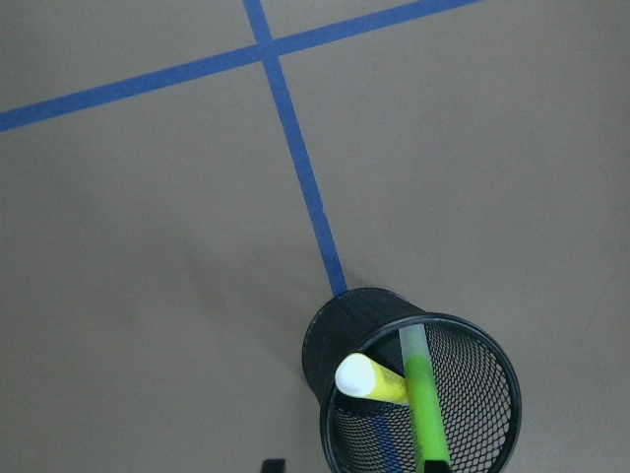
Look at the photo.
A string stretched from the point at (228, 96) to the point at (609, 41) would measure 25.7 cm.
Along the camera's viewing axis, the point at (228, 96) is 27.0 cm out.
The camera sees the point at (584, 262) at a depth of 30.8 cm.
